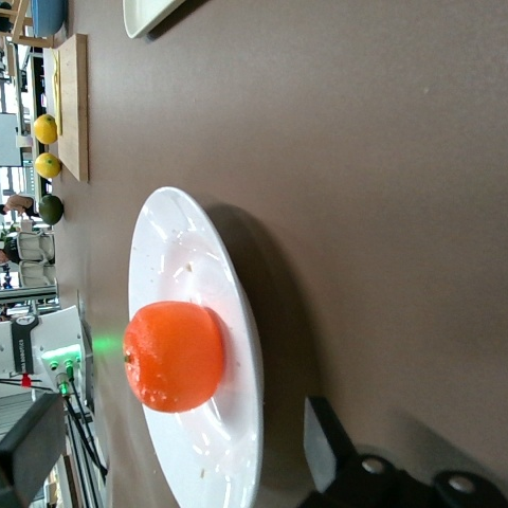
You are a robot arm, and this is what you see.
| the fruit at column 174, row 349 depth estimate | 25 centimetres |
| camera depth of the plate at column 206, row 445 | 29 centimetres |
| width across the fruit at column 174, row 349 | 7 centimetres |
